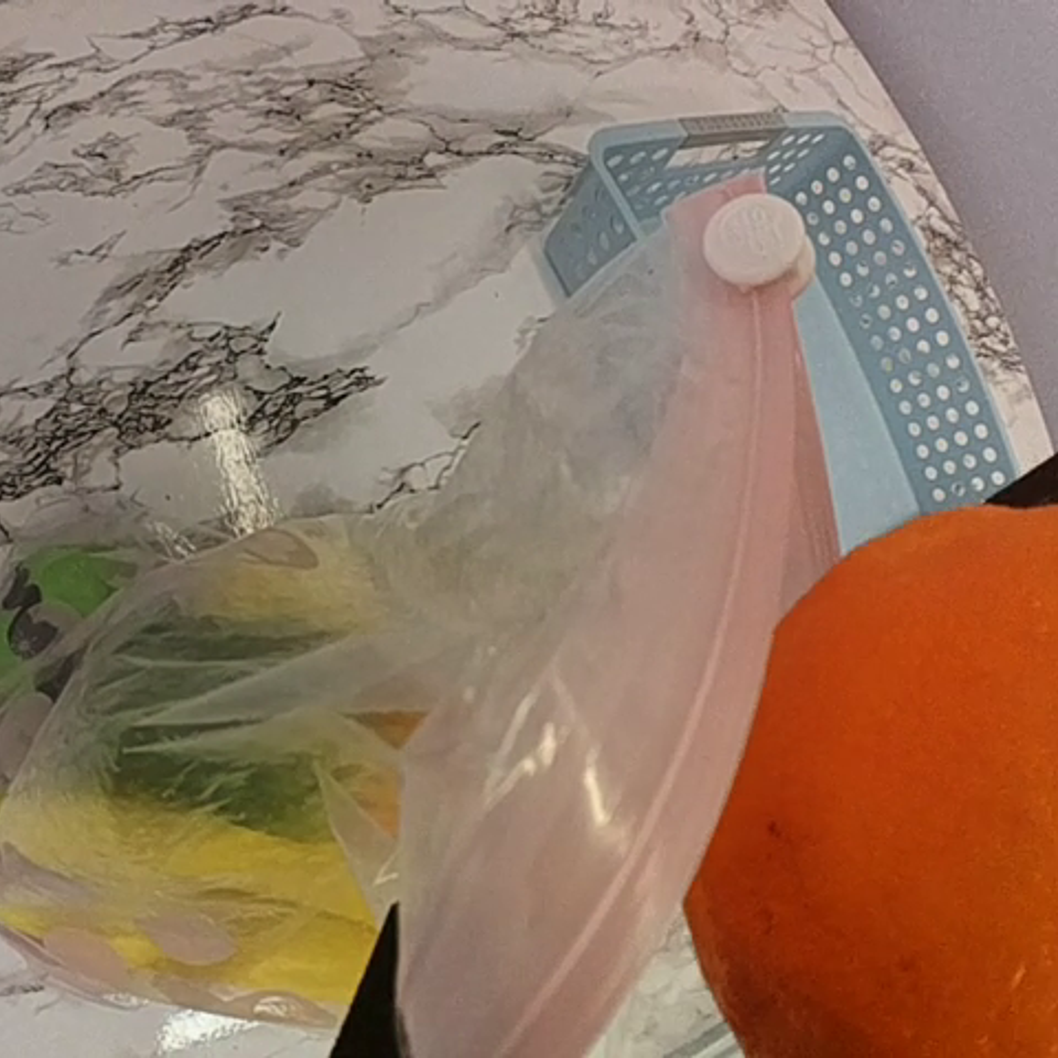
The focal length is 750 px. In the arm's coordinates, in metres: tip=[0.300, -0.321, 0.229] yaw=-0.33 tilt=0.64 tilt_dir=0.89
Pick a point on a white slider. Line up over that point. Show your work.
White slider: pixel (757, 234)
Spot straight below the gripper: (302, 756)
Error right in the picture ≈ 0.040 m
Error up in the picture ≈ 0.093 m
Picture right, in the arm's axes = (cos(yaw), sin(yaw)) = (cos(-0.33), sin(-0.33)) = (0.946, -0.324)
Picture up, in the arm's axes = (-sin(yaw), cos(yaw)) = (0.324, 0.946)
Move = error right × picture right + error up × picture up = 0.040 × (0.946, -0.324) + 0.093 × (0.324, 0.946) = (0.068, 0.075) m
Goal = tip + move = (0.300, -0.321) + (0.068, 0.075) = (0.368, -0.246) m
Length of the move = √(0.068² + 0.075²) = 0.101 m
Lined up before moving (within 0.02 m)? 0.101 ≥ 0.02, so no
